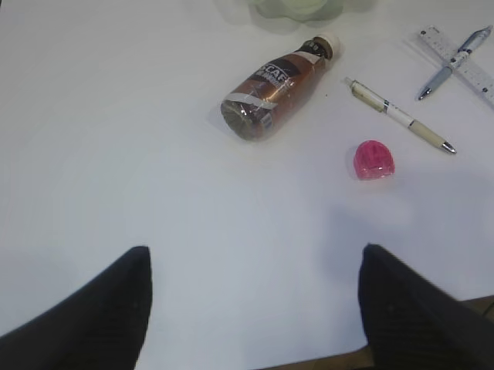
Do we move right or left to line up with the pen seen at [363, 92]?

Right.

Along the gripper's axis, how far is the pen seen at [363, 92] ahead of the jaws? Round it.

About 35 centimetres.

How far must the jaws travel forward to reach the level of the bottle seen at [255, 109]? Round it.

About 29 centimetres.

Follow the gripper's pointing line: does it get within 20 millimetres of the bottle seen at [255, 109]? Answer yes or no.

Yes.

